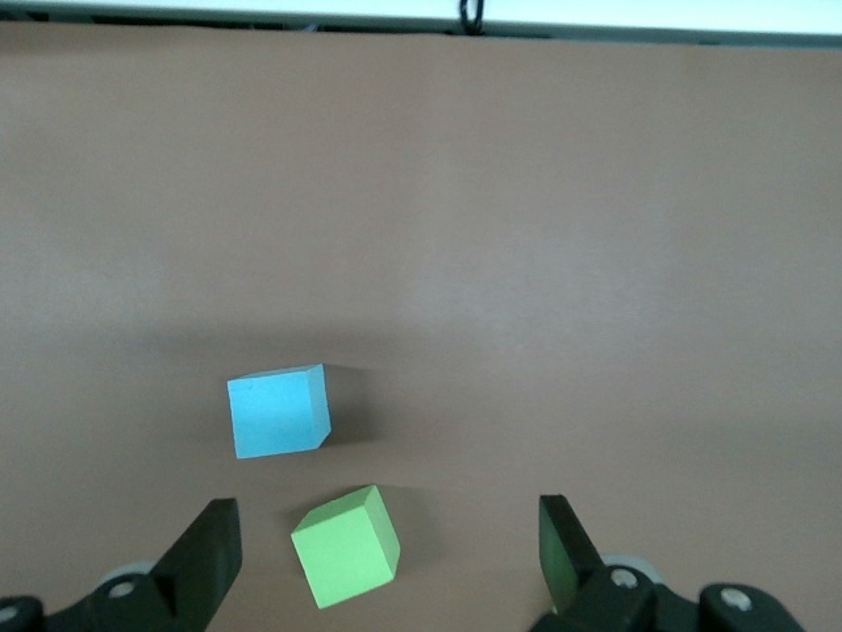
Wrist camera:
With scissors working down from the picture's top, which of the green block near <346, 543> or the light blue block near <279, 407> do they reach first?
Answer:
the light blue block
If a horizontal line swept up the image from its bottom edge, which would it touch first, the green block near <346, 543> or the light blue block near <279, 407>?
Answer:
the green block
Which gripper side, left or right, should face the light blue block near <279, 407> for a sideways push, as the camera sees it?
Answer:
left
